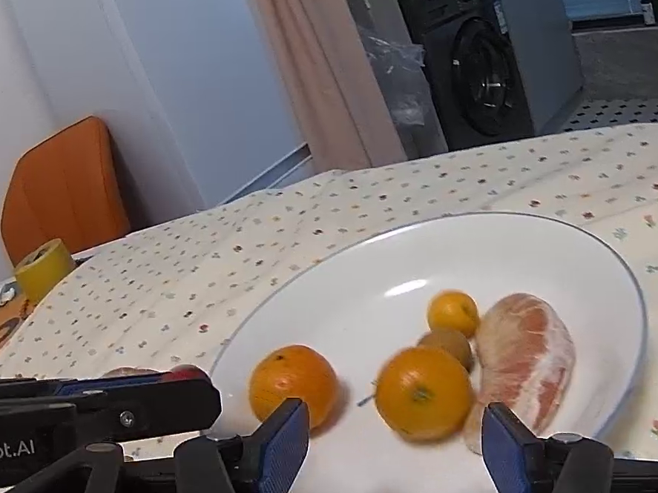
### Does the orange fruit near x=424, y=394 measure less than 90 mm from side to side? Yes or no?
Yes.

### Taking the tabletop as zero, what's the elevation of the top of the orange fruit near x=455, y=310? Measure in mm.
28 mm.

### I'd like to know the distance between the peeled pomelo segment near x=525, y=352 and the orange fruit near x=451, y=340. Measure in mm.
40 mm.

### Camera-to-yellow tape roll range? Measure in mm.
577 mm.

